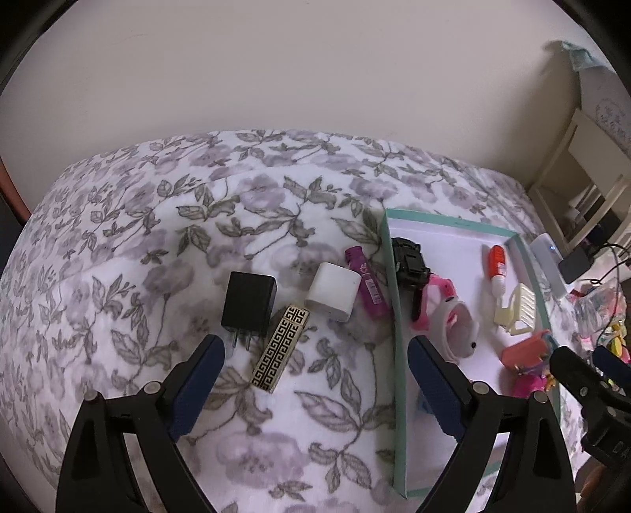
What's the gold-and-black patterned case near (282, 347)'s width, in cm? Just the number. 2.2
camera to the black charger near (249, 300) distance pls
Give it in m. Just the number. 0.200
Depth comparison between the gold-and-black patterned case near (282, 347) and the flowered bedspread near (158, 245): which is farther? flowered bedspread
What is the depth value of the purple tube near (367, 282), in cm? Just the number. 23.3
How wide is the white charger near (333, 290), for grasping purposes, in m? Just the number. 0.041
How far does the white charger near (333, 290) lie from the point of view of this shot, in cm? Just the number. 21.3
